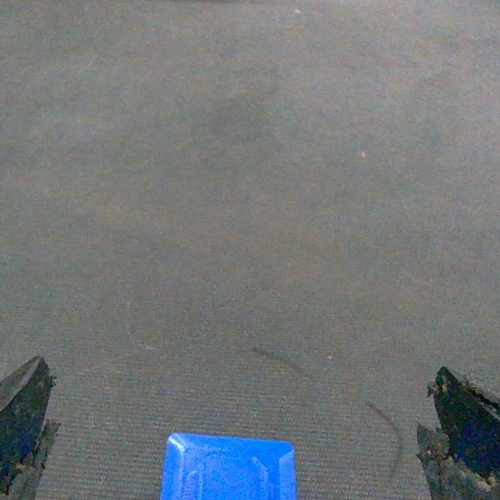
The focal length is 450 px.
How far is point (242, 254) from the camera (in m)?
0.33
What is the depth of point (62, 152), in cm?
42.2
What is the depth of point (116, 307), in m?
0.29
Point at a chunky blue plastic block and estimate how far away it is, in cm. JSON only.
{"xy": [232, 487], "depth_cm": 13.7}
